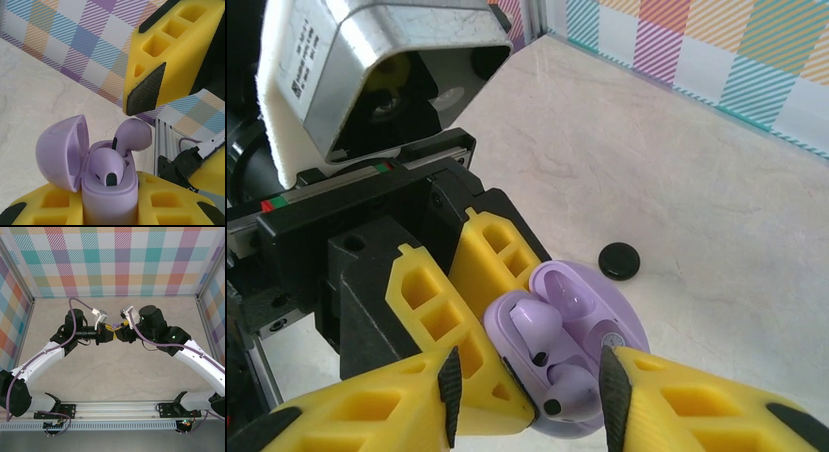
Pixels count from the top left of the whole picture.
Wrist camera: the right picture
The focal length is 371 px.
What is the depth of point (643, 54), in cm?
65.2
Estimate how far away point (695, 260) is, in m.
0.446
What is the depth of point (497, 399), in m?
0.103
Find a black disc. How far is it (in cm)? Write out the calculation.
Pixel: (619, 260)
Edge pixels: (598, 262), (640, 262)
Size in pixels = 640 - 598 = 42 px
Physical size ~ 5.0 cm
Distance = focal length * physical size / size in pixels = 371 * 5.0 / 42 = 44.2 cm
